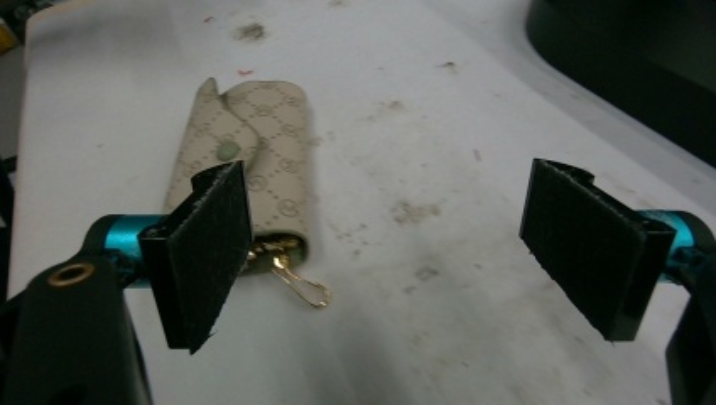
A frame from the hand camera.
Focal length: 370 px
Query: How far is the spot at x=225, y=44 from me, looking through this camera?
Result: 28.3 centimeters
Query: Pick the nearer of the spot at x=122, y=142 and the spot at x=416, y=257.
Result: the spot at x=416, y=257
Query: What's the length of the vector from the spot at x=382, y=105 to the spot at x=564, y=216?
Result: 14.7 centimeters
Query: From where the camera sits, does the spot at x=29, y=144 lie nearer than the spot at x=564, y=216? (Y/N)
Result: N
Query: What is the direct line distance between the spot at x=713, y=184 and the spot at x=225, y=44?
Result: 30.7 centimeters
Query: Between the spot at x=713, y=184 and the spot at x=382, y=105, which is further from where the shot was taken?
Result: the spot at x=382, y=105
